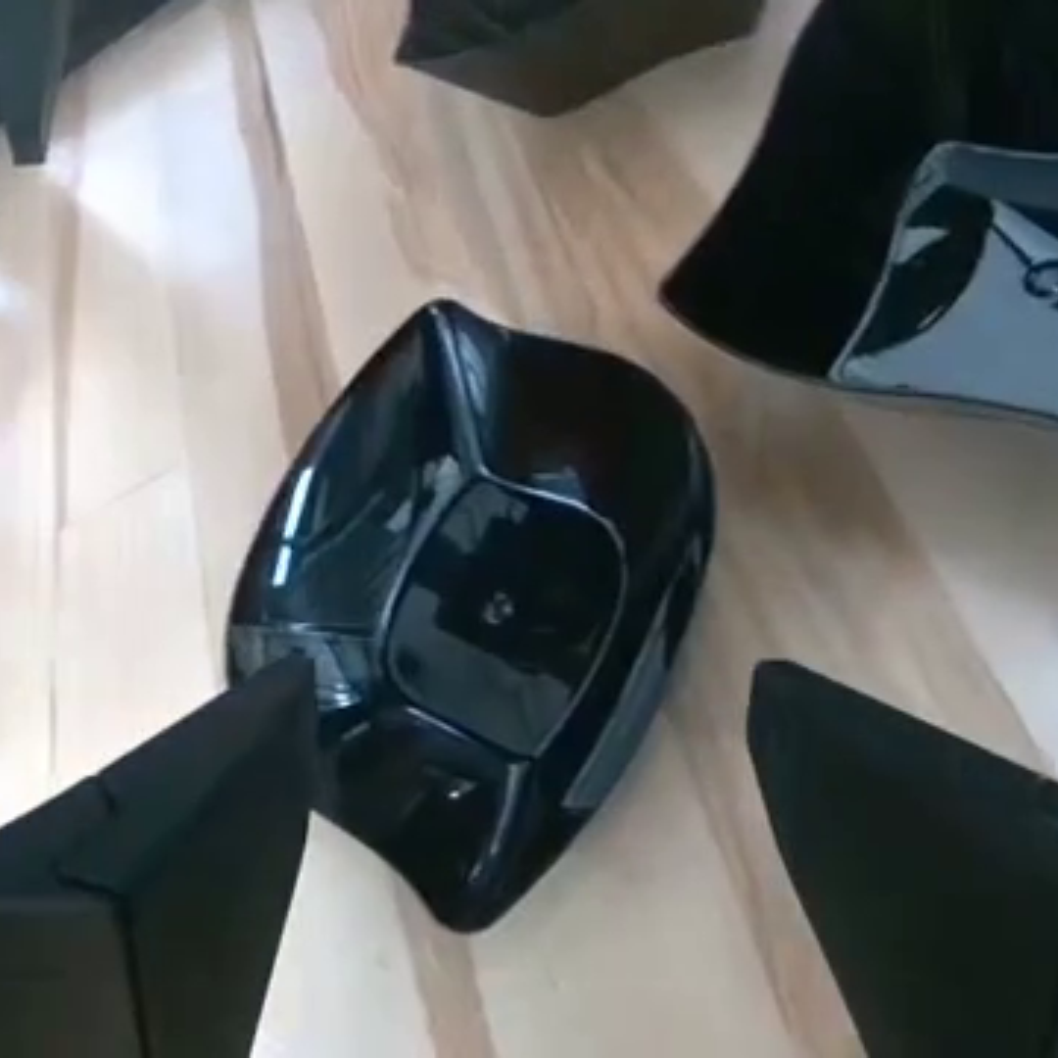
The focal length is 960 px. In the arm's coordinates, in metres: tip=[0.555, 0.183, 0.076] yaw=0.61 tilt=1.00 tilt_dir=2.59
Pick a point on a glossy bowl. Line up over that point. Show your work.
Glossy bowl: pixel (480, 504)
Where the gripper would land: (686, 792)
Offset right in the picture ≈ -0.020 m
Offset up in the picture ≈ 0.045 m
Picture right, in the arm's axes = (cos(yaw), sin(yaw)) = (cos(0.61), sin(0.61)) = (0.820, 0.573)
Picture up, in the arm's axes = (-sin(yaw), cos(yaw)) = (-0.573, 0.820)
Move = offset right × picture right + offset up × picture up = -0.020 × (0.820, 0.573) + 0.045 × (-0.573, 0.820) = (-0.042, 0.025) m
Target = tip + move = (0.555, 0.183) + (-0.042, 0.025) = (0.513, 0.208) m
Length of the move = √((-0.042)² + 0.025²) = 0.049 m
Lined up before moving (within 0.02 m)? 0.049 ≥ 0.02, so no
